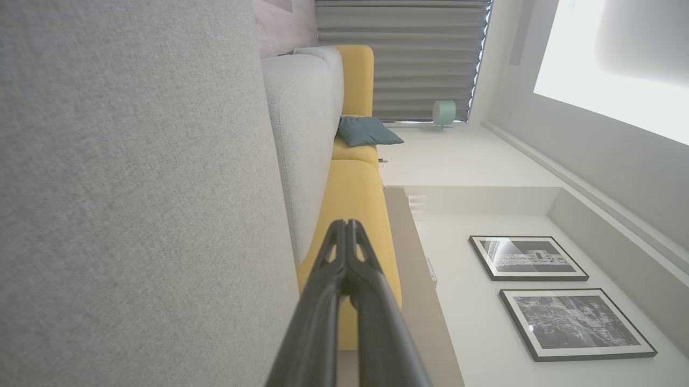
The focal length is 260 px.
the point at [219, 126]/the point at [618, 120] closer to camera = the point at [219, 126]
the point at [153, 69]-to-point at [199, 70] depth gap = 5.0 centimetres
measured depth of the point at [516, 236] = 197.6 centimetres
the point at [248, 197] distance to camera = 30.3 centimetres
the point at [588, 121] z-depth = 212.2 centimetres
real distance the point at [199, 70] to the point at [153, 69] = 5.5 centimetres
